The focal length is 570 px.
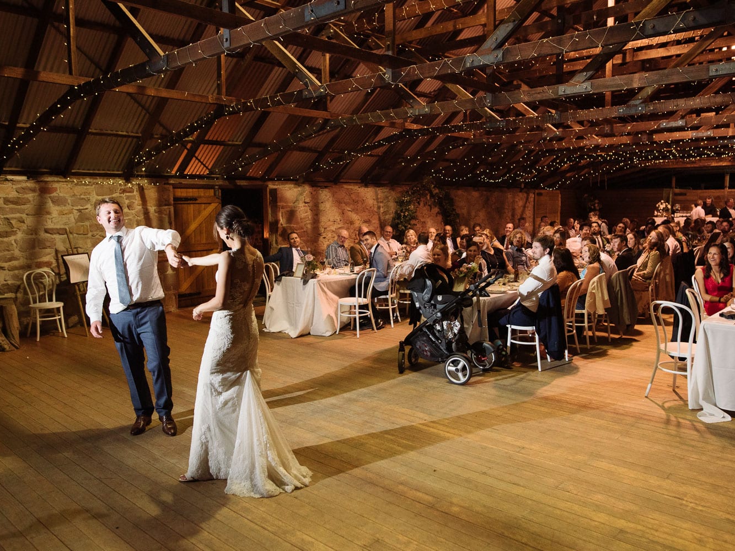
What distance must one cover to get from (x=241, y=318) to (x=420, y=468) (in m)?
1.50

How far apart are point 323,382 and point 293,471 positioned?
2137 mm

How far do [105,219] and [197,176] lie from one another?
6.36m

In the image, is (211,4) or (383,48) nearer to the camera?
(211,4)

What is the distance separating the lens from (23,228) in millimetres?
8157

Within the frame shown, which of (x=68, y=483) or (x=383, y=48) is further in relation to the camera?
(x=383, y=48)

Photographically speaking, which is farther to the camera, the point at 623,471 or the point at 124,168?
the point at 124,168

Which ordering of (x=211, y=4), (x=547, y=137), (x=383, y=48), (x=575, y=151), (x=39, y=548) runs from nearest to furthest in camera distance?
1. (x=39, y=548)
2. (x=211, y=4)
3. (x=383, y=48)
4. (x=547, y=137)
5. (x=575, y=151)

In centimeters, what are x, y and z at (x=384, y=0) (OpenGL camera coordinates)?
(11, 181, -374)

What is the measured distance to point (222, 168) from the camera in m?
10.1

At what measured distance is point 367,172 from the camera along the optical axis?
13.0 meters

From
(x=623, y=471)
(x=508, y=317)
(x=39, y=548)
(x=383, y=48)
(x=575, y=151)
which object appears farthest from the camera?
(x=575, y=151)

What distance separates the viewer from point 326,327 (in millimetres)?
7662

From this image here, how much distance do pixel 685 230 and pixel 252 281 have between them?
37.8 ft

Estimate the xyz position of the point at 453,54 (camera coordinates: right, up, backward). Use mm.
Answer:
(1695, 4352, -11138)

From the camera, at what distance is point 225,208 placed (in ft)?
10.7

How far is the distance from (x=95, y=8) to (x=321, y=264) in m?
4.27

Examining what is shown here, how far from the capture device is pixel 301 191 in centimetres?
1174

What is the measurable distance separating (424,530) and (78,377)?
443 cm

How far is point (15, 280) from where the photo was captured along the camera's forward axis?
8117 mm

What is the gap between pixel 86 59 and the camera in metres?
7.45

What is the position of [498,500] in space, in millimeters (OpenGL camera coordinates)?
(750, -1283, -3227)

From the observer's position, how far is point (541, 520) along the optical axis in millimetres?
3001
